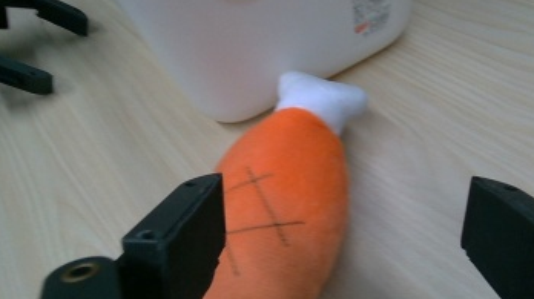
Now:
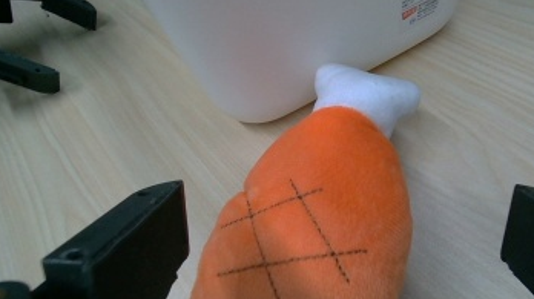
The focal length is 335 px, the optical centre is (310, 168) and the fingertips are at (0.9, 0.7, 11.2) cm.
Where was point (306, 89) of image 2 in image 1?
[271, 93]
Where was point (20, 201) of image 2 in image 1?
[17, 192]
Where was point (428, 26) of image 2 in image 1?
[380, 39]
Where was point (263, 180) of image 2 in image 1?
[226, 168]
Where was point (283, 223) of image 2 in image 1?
[239, 201]
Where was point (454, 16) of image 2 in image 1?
[408, 28]
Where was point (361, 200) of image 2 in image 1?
[303, 183]
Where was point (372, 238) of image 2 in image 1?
[309, 213]
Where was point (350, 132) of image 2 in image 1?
[300, 129]
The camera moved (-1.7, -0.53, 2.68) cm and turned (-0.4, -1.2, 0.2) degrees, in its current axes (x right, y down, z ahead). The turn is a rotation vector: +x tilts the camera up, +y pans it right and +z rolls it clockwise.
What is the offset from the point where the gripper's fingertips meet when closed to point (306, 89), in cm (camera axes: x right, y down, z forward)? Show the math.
In image 1: (271, 93)
Lens distortion: small
With the camera's turn undone = (271, 93) rotated by (0.4, 1.2, -0.2) degrees = (278, 91)
Parallax in x = 278 - 306 = -28 px
Pixels from centre = 278 - 310 = -32 px
Depth = (focal length * move right - pixels from centre * move ahead) / parallax = (335 * (-1.7) - (-32) * 2.68) / (-28) = (-569.5 - (-85.76)) / (-28) = -483.74 / (-28) = 17.3 cm
Right of the camera = (x - centre x) * depth / focal length = (306 - 310) * 17.3 / 335 = -0.2 cm
Down from the camera = (y - centre y) * depth / focal length = (89 - 168) * 17.3 / 335 = -4.1 cm
Offset = (right, down, depth) - fingertips = (-0.2, -4.1, 17.3) - (0.9, 0.7, 11.2) = (-1.1, -4.8, 6.1) cm
If I closed now, would that point be between the fingertips? no
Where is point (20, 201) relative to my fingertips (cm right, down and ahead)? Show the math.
In image 1: (17, 192)
Lens distortion: small
With the camera's turn undone = (17, 192) rotated by (0.4, 1.2, -0.2) degrees = (29, 190)
Parallax in y = 190 - 201 = -11 px
Pixels from centre = 190 - 168 = 22 px
Depth = (focal length * move down - pixels from centre * move ahead) / parallax = (335 * (-0.53) - 22 * 2.68) / (-11) = (-177.55 - 58.96) / (-11) = -236.51 / (-11) = 21.5 cm
Right of the camera ~ -18.9 cm
Down from the camera ~ 2.2 cm
Offset = (right, down, depth) - fingertips = (-18.9, 2.2, 21.5) - (0.9, 0.7, 11.2) = (-19.8, 1.5, 10.3) cm
If I closed now, would that point be between the fingertips? no
